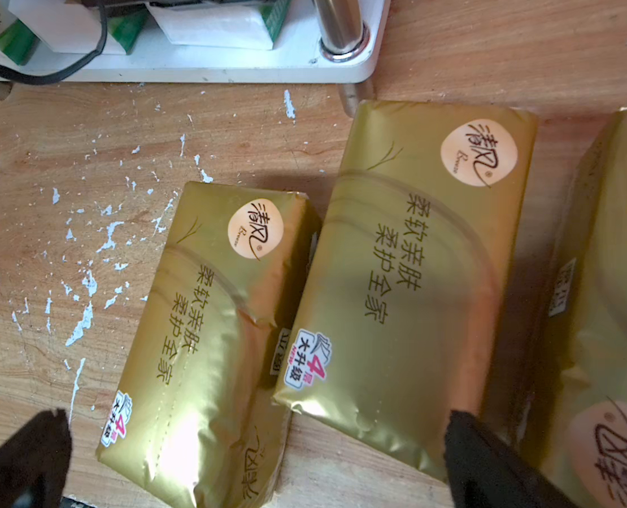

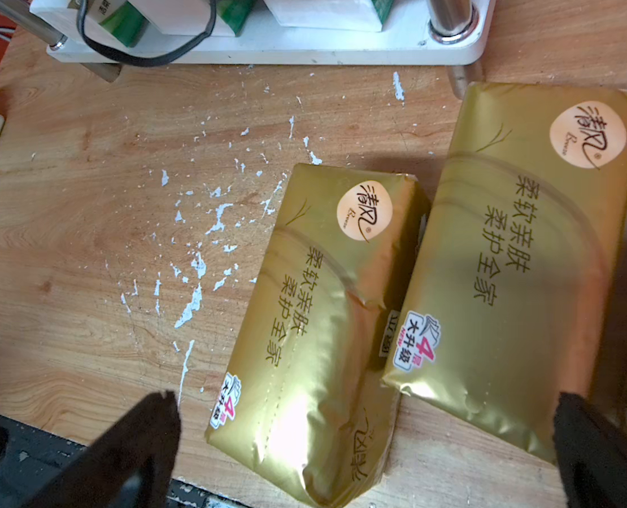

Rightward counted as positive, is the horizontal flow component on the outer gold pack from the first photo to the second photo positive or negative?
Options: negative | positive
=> positive
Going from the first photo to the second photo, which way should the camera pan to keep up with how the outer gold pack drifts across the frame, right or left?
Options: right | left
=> right
